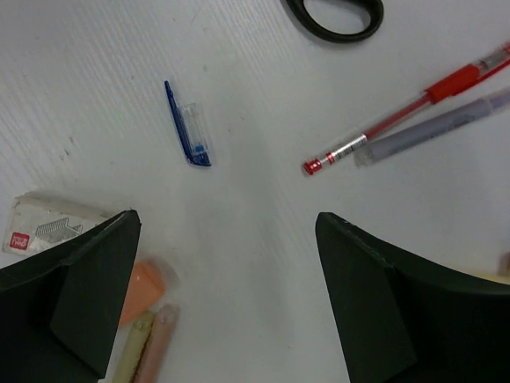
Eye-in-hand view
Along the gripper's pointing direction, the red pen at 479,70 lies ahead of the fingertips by 9.0 cm.
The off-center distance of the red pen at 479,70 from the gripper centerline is 14.5 cm right.
